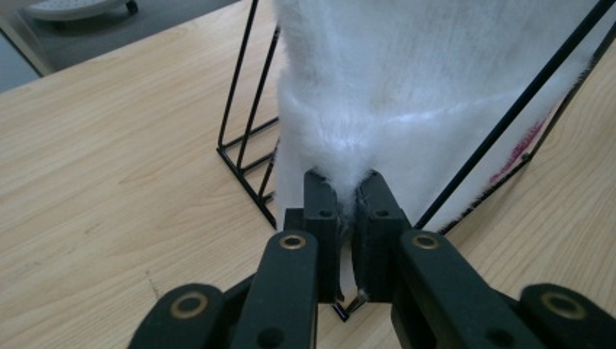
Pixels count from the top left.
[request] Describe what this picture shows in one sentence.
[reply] A black gripper is closing on fuzzy white material that sits in a black wire frame on a light wood-grain table.
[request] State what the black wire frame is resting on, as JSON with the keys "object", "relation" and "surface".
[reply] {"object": "black wire frame", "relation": "on", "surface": "light wooden tabletop"}
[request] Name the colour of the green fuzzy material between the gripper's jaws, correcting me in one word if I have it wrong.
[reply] White
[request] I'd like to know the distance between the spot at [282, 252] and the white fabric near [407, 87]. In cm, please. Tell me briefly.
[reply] Looks like 6.9 cm.
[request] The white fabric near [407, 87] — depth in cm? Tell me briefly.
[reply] Maybe 10.3 cm.
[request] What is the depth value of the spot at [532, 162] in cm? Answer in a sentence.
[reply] The depth is 24.4 cm.
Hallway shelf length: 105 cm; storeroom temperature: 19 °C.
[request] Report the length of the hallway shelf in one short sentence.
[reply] The hallway shelf is 105 cm long.
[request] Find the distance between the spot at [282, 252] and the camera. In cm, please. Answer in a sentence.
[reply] The depth is 6.7 cm.
